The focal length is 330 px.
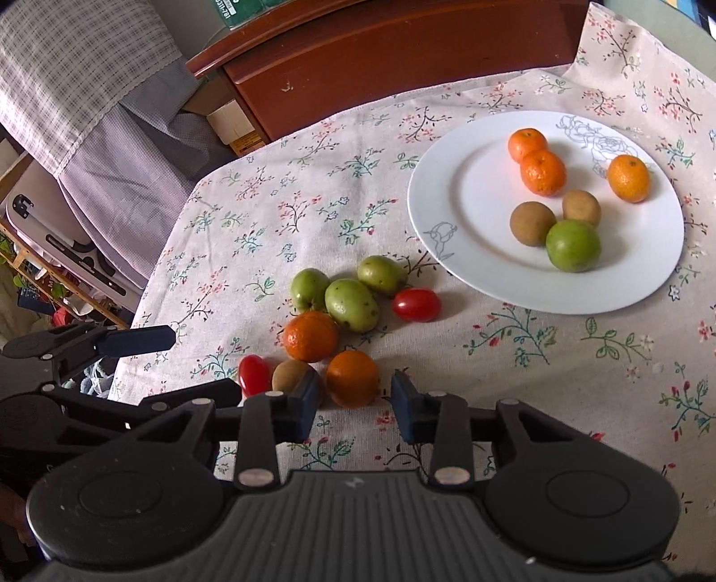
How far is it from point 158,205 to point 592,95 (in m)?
0.699

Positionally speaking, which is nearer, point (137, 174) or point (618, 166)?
point (618, 166)

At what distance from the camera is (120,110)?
1.301 ft

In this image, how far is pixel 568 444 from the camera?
0.197 ft

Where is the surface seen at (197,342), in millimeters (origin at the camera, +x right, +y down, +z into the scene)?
(-131, 34, 258)

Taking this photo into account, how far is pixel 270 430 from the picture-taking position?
76mm

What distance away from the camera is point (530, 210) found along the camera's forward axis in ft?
0.549

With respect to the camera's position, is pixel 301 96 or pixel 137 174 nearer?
pixel 301 96

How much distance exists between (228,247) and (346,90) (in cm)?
22.5

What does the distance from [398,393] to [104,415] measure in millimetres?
123

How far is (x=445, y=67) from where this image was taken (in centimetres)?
29.3

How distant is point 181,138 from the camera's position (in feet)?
1.577

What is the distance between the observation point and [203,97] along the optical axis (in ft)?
1.723

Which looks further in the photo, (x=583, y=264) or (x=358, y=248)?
(x=358, y=248)

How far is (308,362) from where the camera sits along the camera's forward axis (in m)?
0.194

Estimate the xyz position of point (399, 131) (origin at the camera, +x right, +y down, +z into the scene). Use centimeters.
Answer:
(4.7, -17.1, 30.4)

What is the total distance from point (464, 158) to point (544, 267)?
0.120m

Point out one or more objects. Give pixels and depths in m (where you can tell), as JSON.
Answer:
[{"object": "white oval plate", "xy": [452, 179], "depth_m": 0.231}, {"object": "brown round fruit", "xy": [290, 373]}, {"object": "small round orange mandarin", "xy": [352, 378], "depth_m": 0.142}]
